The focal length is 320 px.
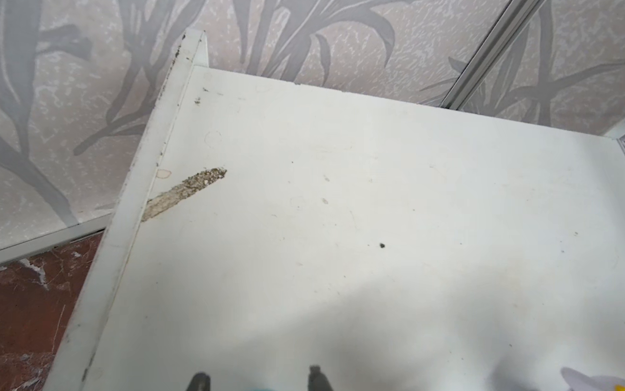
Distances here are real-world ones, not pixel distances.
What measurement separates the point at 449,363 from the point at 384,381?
3.1cm

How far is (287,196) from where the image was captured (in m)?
0.172

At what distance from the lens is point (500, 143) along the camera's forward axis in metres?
0.229

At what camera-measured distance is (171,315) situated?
128 millimetres

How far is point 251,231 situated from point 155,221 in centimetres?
4.8

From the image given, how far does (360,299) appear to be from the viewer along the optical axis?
15.3cm

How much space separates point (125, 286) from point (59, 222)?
0.460 meters

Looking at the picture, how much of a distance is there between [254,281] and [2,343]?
1.520ft

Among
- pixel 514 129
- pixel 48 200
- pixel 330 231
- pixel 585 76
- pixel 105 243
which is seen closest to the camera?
pixel 105 243

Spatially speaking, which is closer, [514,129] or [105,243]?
[105,243]

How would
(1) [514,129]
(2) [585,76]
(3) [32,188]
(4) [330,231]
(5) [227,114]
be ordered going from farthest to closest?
(2) [585,76] → (3) [32,188] → (1) [514,129] → (5) [227,114] → (4) [330,231]

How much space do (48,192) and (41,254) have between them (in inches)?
3.77

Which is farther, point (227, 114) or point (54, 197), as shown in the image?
point (54, 197)

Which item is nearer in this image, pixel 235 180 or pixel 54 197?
pixel 235 180

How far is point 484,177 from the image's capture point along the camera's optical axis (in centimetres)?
21.0

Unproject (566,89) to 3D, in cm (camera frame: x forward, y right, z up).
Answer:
(63.8, 42.9, 16.8)

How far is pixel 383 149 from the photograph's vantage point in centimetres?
20.5

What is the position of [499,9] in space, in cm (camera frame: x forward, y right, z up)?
(64.8, 32.6, 30.9)

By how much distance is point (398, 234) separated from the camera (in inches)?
6.93

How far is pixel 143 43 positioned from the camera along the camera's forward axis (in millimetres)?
335

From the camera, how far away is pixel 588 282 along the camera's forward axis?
187 millimetres

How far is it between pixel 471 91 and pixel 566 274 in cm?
66.4

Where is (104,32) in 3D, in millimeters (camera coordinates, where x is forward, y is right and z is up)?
(305, -214, 156)
